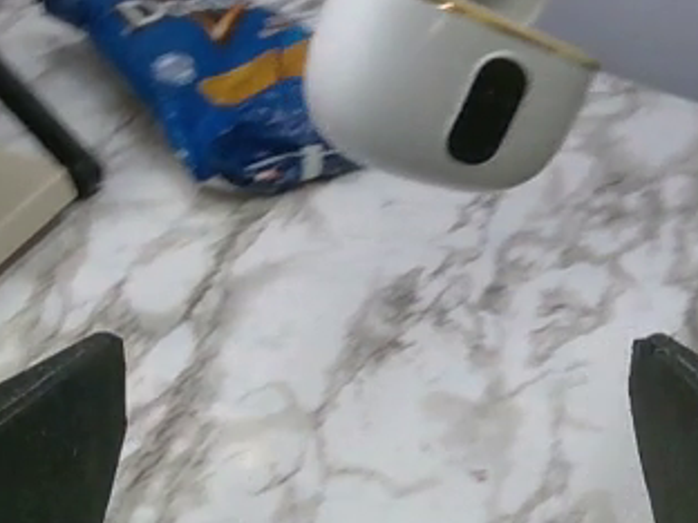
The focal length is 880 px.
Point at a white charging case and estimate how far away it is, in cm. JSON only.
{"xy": [432, 90], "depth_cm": 13.6}
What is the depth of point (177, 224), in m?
0.570
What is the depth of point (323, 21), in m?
0.138
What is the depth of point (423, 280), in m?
0.544
